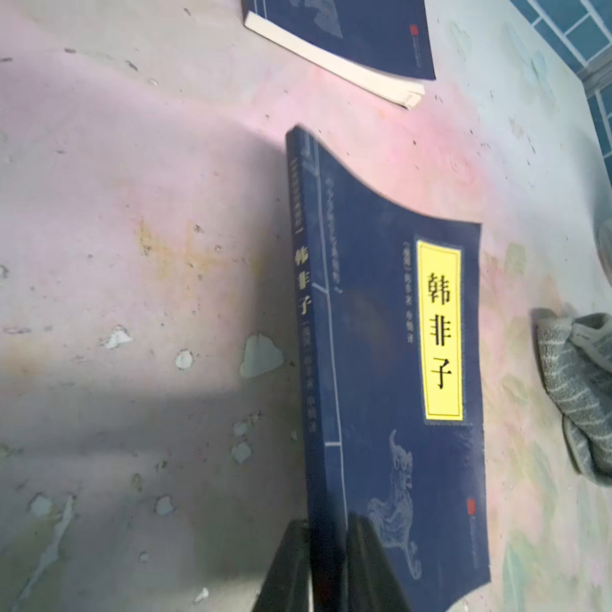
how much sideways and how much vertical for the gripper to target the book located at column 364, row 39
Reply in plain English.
Jog 0.023m to the right and 0.142m up.
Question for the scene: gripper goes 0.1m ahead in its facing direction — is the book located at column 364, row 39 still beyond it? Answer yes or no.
yes
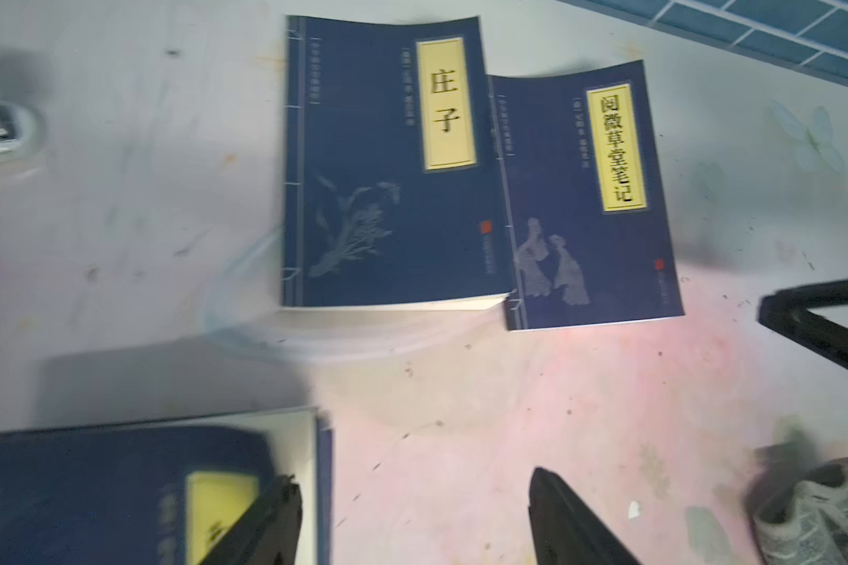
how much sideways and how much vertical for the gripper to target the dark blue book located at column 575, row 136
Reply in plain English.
Jog 0.124m to the right and 0.054m up.
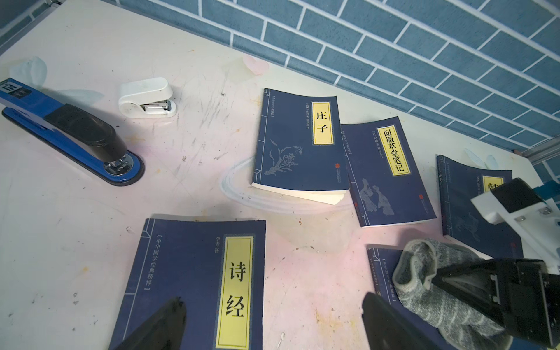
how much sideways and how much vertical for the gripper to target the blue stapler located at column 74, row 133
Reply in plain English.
Jog 0.180m to the left and 0.049m up.
